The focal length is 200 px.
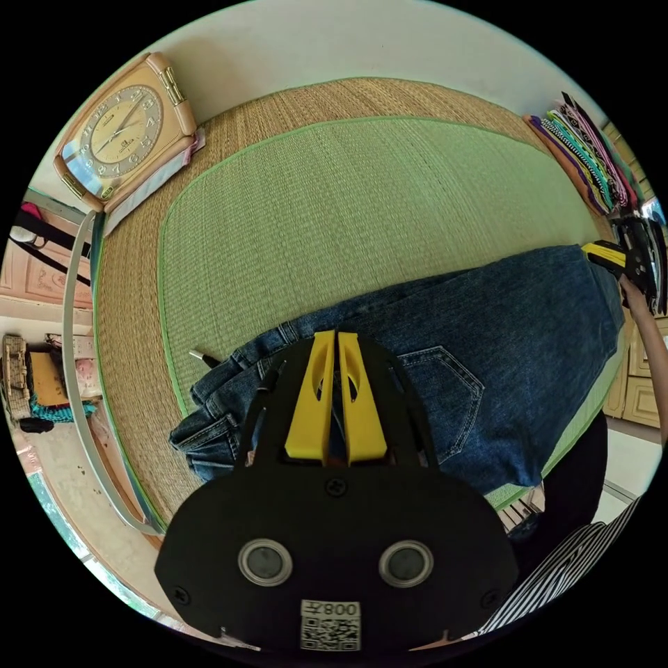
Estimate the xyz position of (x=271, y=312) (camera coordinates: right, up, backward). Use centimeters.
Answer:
(-7.8, 3.4, -22.3)

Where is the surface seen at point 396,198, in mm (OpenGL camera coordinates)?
(81, 191, -216)

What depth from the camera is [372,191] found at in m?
0.217

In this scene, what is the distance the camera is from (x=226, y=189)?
22.8cm

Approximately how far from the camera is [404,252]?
0.214m

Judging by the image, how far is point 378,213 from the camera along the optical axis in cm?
21.7

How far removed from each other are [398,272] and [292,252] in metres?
0.129

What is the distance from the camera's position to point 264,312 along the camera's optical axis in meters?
0.223

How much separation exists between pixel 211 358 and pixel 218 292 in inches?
3.44

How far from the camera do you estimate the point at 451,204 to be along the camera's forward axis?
21.2cm

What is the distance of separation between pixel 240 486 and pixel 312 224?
0.851 feet

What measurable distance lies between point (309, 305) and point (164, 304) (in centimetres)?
23.9

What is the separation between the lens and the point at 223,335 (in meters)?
0.226

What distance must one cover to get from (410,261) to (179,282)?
0.325 metres

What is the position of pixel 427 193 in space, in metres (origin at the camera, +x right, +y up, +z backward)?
(0.128, 0.209, -0.214)

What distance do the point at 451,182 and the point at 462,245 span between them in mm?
118

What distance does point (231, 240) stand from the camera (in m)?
0.227

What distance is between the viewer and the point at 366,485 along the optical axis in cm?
4.8
